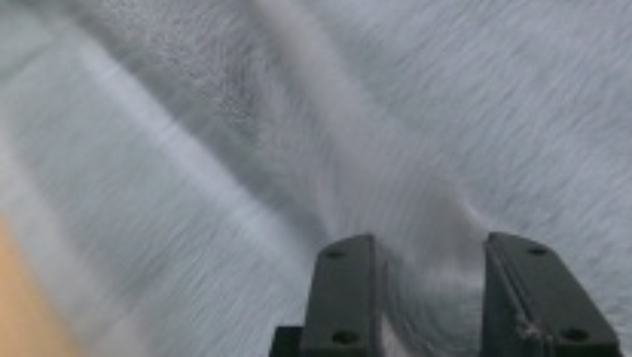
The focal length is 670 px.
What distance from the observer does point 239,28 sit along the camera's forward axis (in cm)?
23.3

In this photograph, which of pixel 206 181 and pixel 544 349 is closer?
pixel 544 349

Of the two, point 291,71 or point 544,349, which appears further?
point 291,71

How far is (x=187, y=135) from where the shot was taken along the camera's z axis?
23.1cm

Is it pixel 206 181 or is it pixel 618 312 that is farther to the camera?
pixel 206 181

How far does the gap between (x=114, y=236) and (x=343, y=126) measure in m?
0.08

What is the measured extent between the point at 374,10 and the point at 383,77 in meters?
0.04

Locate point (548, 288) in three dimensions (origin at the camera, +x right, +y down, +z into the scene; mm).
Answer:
(30, 14, 83)

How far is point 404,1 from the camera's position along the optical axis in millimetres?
241

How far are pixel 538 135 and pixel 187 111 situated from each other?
120 millimetres

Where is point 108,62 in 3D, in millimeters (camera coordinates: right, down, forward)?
(-80, -44, 270)

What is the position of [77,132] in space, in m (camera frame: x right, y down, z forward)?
(-0.086, -0.016, 0.251)

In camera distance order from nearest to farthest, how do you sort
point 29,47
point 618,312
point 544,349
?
point 544,349
point 618,312
point 29,47

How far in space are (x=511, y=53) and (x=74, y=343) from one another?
0.16m

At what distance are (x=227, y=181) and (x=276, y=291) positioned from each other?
0.156 ft

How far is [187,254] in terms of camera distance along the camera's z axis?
197 mm

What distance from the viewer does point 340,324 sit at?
0.08 meters

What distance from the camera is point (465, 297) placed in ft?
0.41

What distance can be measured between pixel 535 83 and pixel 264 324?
10.7 cm

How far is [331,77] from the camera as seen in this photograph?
0.649 feet

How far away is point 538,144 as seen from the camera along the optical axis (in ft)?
0.59

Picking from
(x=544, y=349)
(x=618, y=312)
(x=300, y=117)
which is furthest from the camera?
(x=300, y=117)

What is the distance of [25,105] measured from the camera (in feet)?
0.88
